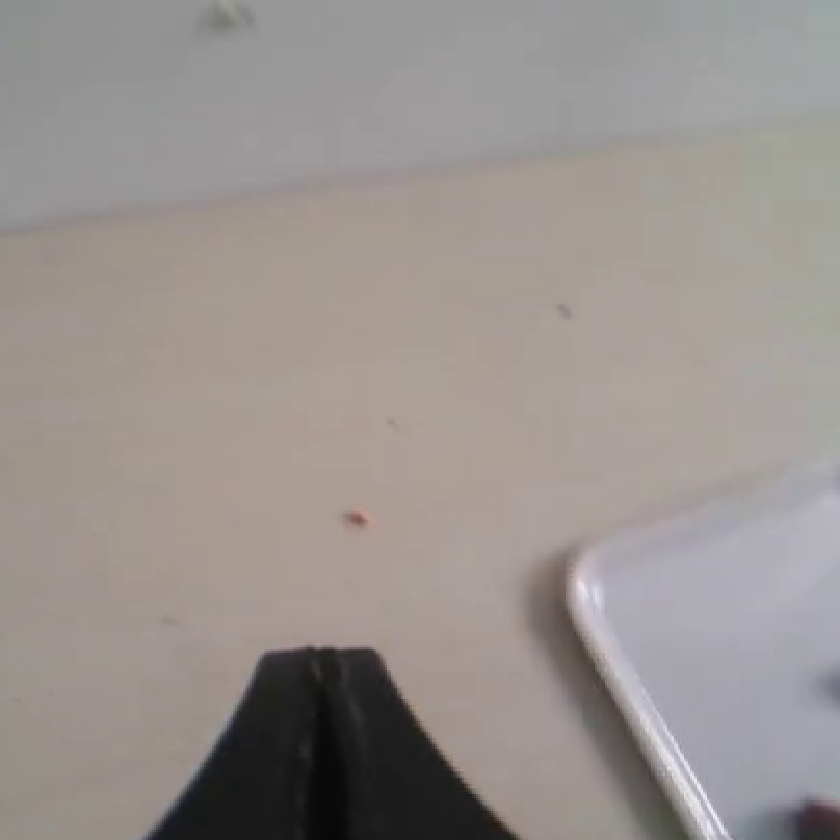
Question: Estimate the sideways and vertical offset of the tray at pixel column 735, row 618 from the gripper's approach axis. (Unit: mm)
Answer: You'd move 196 millimeters right and 165 millimeters down.

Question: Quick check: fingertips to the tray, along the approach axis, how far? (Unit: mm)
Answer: About 315 millimeters, forward only.

